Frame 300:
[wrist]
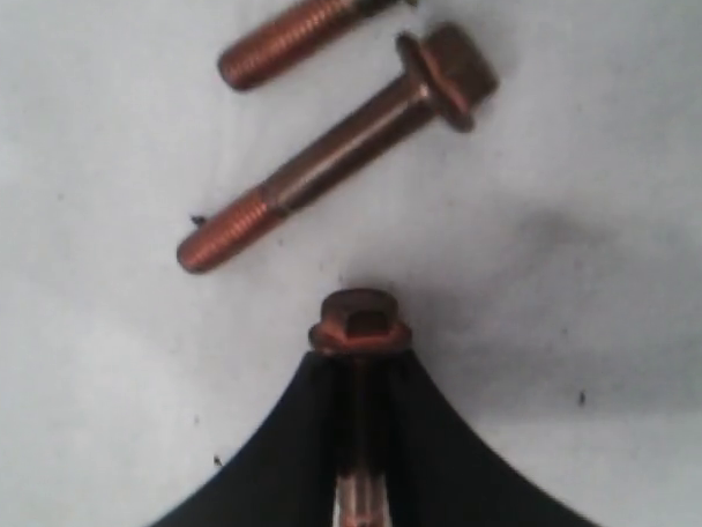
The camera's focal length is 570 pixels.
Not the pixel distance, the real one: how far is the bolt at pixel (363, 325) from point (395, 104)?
roughly 4.0 cm
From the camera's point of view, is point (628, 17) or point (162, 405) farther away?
point (162, 405)
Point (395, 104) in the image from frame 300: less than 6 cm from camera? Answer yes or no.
No.
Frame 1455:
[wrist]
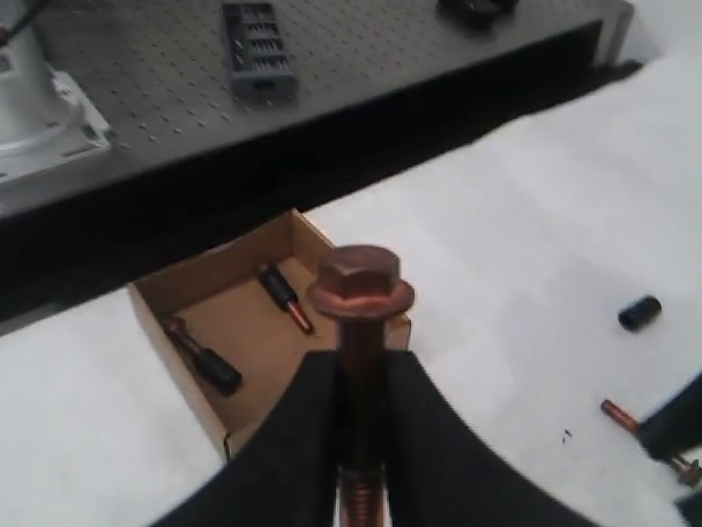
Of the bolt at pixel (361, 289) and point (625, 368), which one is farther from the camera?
Point (625, 368) is the farther one.
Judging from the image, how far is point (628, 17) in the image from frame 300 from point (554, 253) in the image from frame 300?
Roughly 4.3 cm in a straight line.
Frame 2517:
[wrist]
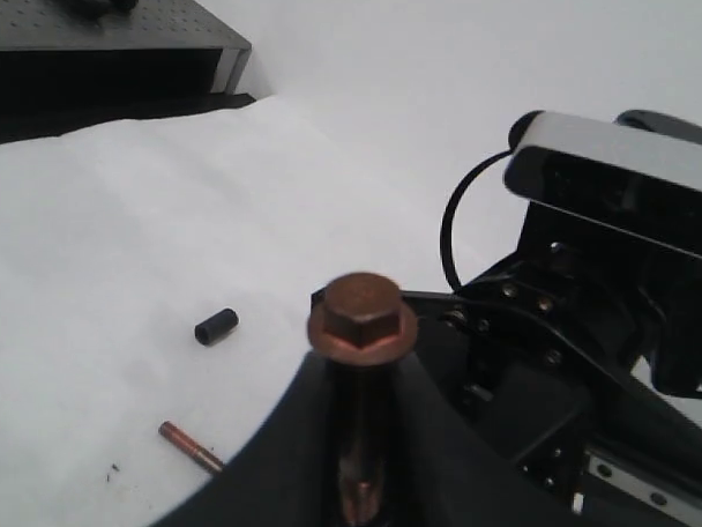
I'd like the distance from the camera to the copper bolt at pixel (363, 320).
Looks like 8.9 cm.
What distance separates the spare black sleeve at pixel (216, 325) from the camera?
Maybe 44.7 cm.
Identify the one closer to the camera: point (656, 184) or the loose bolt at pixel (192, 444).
Point (656, 184) sits closer.
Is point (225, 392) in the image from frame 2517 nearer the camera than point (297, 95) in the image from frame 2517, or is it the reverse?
Pretty sure it's point (225, 392) in the image from frame 2517.
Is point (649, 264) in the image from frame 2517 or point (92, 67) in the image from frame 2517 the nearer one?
Looks like point (649, 264) in the image from frame 2517.
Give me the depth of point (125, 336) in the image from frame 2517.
That's 41.4 cm.
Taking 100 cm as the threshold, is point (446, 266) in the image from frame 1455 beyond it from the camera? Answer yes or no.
No.
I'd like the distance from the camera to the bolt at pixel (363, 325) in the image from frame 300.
Somewhere near 10.3 cm.
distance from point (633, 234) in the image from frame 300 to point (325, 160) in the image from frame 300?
5.8 cm
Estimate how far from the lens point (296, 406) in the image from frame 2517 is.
About 9.3 cm.
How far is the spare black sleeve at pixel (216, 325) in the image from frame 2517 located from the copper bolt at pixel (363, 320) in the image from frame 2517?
Somewhere around 37.6 cm.
